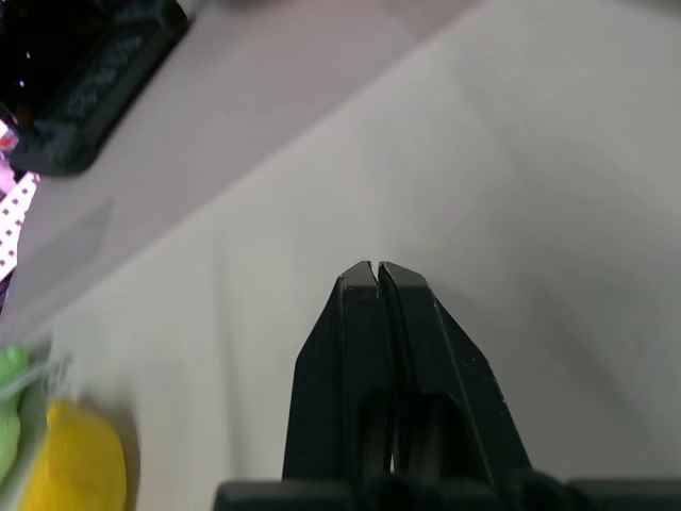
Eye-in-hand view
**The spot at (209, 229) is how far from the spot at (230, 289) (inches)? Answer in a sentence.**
A straight line from the spot at (230, 289) to the spot at (209, 229) would be 1.7 in long.

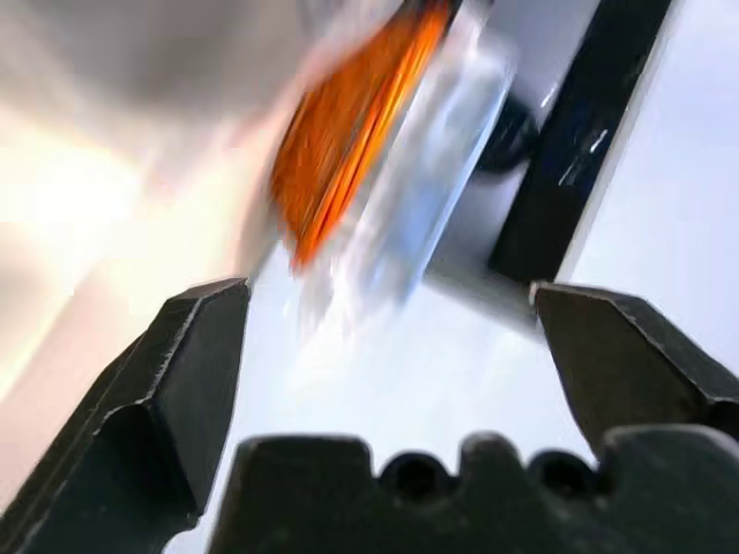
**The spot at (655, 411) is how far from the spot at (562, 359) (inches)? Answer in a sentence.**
A straight line from the spot at (562, 359) to the spot at (655, 411) would be 1.1 in long.

